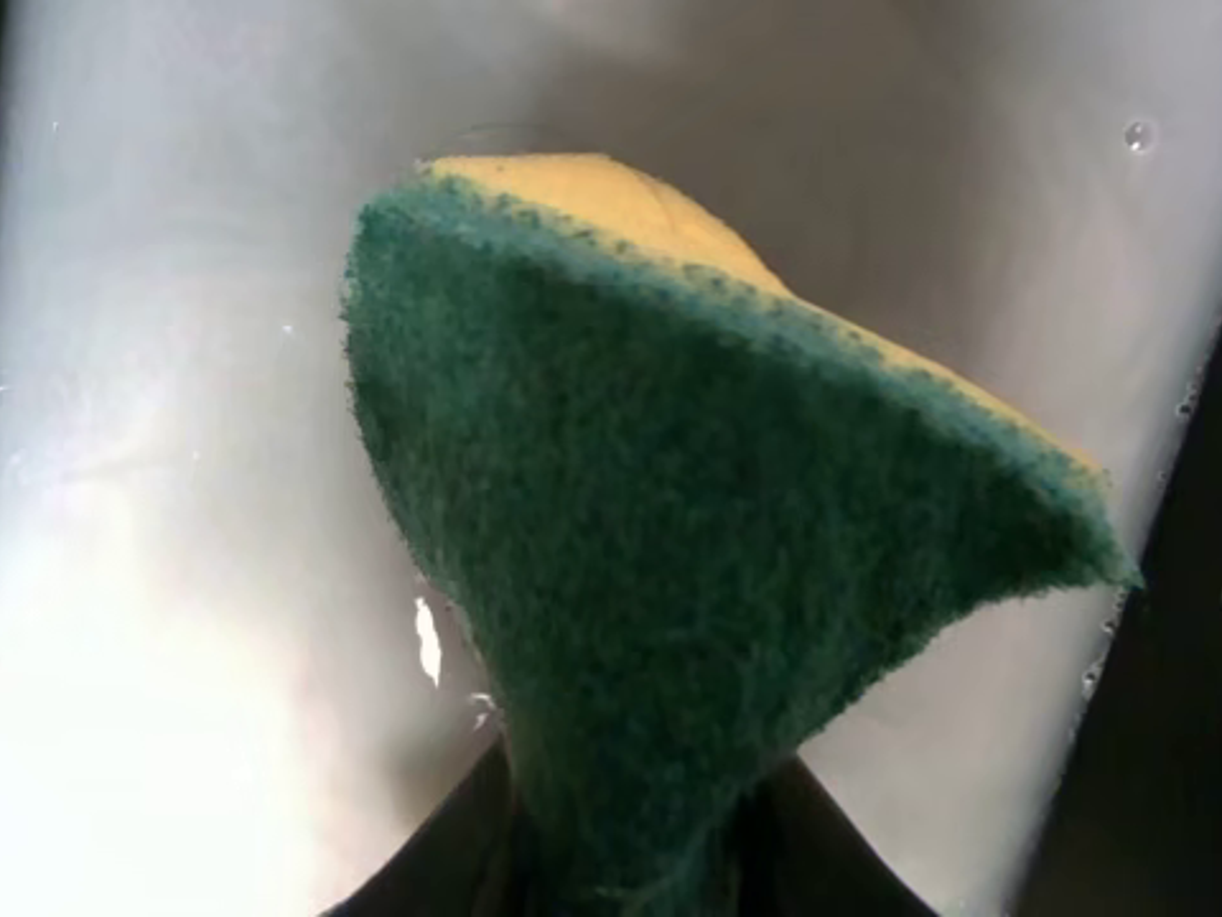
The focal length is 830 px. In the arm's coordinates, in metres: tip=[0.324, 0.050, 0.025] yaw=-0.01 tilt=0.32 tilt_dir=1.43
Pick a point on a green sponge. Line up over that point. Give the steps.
Green sponge: at (716, 497)
Where the gripper would land: (631, 752)
Error right in the picture ~ 0.006 m
Error up in the picture ~ 0.035 m
Picture right, in the arm's axes = (cos(yaw), sin(yaw)) = (cos(-0.01), sin(-0.01)) = (1.000, -0.010)
Picture up, in the arm's axes = (-sin(yaw), cos(yaw)) = (0.010, 1.000)
Move = error right * picture right + error up * picture up = 0.006 * (1.000, -0.010) + 0.035 * (0.010, 1.000) = (0.006, 0.035) m
Goal = tip + move = (0.324, 0.050) + (0.006, 0.035) = (0.330, 0.085) m
Length of the move = sqrt(0.006**2 + 0.035**2) = 0.036 m
Lined up already (within 0.02 m)? 0.036 >= 0.02, so no
